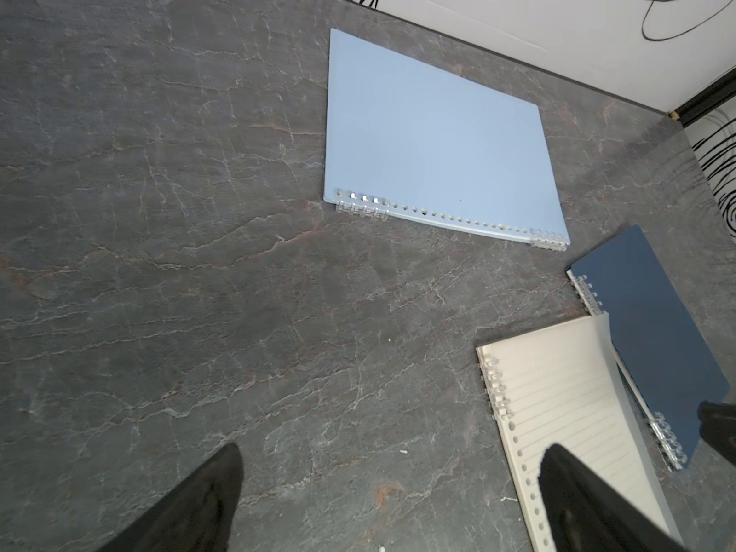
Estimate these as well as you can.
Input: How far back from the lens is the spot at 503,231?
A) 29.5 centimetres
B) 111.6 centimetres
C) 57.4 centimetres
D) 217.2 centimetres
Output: A)
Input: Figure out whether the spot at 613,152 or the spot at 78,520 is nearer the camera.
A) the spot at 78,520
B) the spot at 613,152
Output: A)
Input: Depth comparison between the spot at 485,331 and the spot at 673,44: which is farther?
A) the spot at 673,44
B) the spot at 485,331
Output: A)
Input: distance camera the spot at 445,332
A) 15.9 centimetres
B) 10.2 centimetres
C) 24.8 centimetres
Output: C)
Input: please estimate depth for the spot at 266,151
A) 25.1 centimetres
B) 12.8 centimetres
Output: A)
